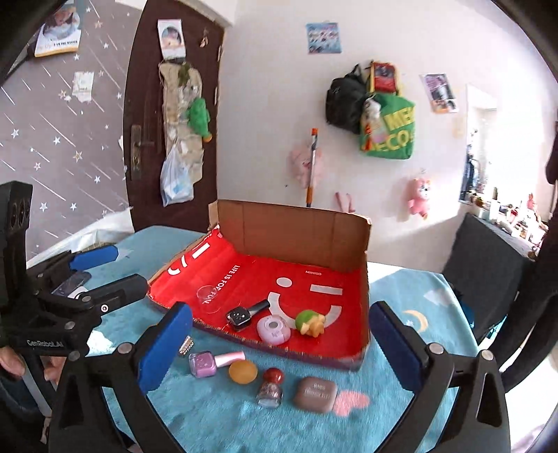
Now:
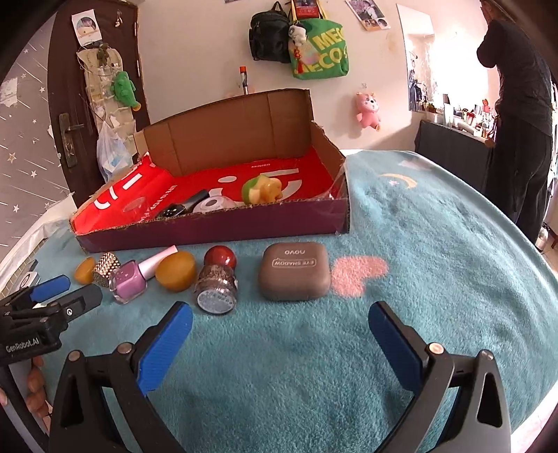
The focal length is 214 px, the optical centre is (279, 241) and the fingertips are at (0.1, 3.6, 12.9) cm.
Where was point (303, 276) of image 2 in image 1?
[319, 404]
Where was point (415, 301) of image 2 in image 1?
[373, 428]
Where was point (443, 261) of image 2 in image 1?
[406, 405]
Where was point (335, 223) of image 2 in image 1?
[350, 367]
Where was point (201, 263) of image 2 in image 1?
[260, 372]
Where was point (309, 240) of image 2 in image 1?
[330, 377]
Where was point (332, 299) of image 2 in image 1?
[330, 415]
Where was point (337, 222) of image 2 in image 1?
[352, 367]
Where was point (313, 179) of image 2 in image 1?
[350, 313]
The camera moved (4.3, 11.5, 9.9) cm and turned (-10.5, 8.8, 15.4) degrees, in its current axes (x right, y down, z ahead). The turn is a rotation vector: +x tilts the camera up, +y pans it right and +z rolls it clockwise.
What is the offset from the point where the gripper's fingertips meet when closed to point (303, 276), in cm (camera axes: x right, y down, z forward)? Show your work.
Same point in image 1: (319, 404)
Lens distortion: too large to triangulate
Estimated depth ≈ 13.7 cm
Right of the camera = (x - centre x) · depth / focal length = (303 - 279) · 13.7 / 214 = 1.5 cm
Down from the camera = (y - centre y) · depth / focal length = (276 - 241) · 13.7 / 214 = 2.2 cm
Offset = (right, down, depth) - fingertips = (1.5, 2.2, 13.7) - (0.1, 3.6, 12.9) = (1.4, -1.4, 0.8) cm
Is that point where the fingertips would close? maybe
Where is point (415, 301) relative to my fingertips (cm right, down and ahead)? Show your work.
Same point in image 1: (373, 428)
Lens distortion: too large to triangulate
Estimated depth ≈ 12.2 cm
Right of the camera ≈ 9.4 cm
Down from the camera ≈ 4.1 cm
Offset = (right, down, depth) - fingertips = (9.4, 4.1, 12.2) - (0.1, 3.6, 12.9) = (9.3, 0.5, -0.7) cm
Is that point where the fingertips would close? no
